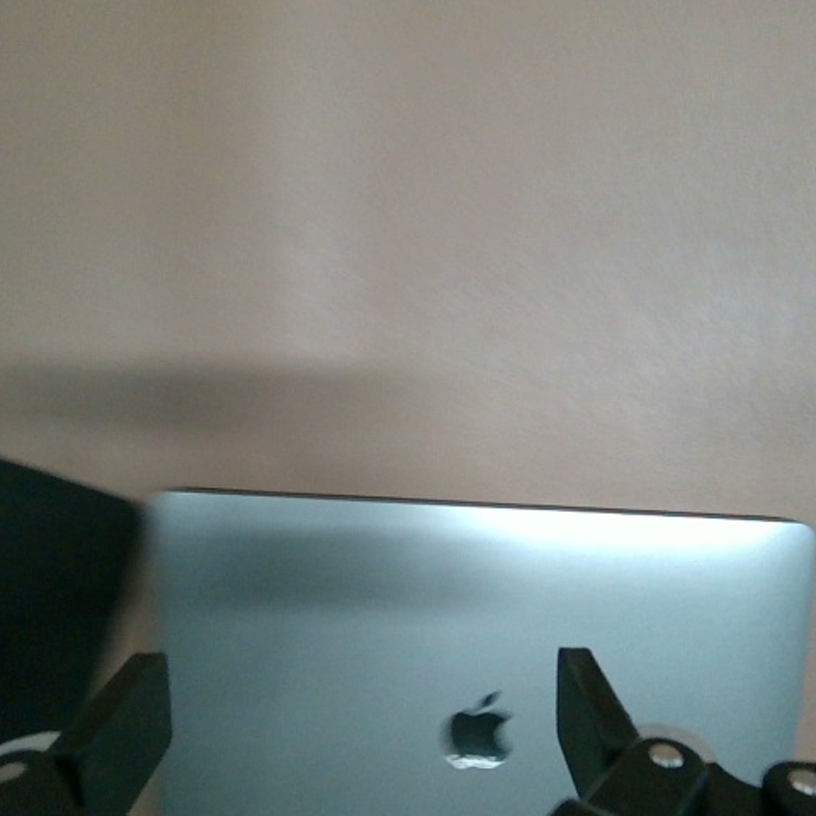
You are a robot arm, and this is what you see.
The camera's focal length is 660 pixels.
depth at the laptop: 0.312 m
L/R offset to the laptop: 0.013 m to the left
